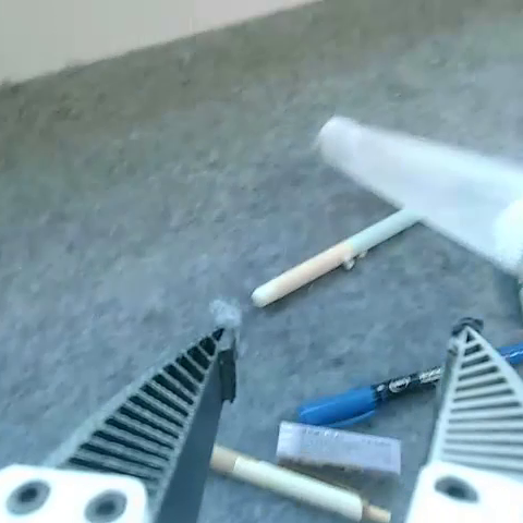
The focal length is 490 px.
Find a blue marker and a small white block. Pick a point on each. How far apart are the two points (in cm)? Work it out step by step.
Blue marker: at (379, 393), depth ~ 26.3 cm
Small white block: at (338, 447), depth ~ 24.2 cm
Difference across the image ~ 3.3 cm
Depth difference = 26.3 - 24.2 = 2.1 cm
Straight-line distance = sqrt(difference across the image**2 + depth difference**2) = sqrt(3.3**2 + 2.1**2) = 3.9 cm
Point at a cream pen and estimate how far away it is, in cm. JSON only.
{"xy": [292, 484], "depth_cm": 23.9}
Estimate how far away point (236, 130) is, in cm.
40.1
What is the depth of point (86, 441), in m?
0.08
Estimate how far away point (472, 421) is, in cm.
9.5
